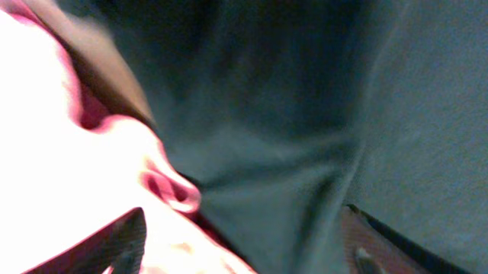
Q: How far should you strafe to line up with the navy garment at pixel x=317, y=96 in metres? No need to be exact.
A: right by 0.04 m
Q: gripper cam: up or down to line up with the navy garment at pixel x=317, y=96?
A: up
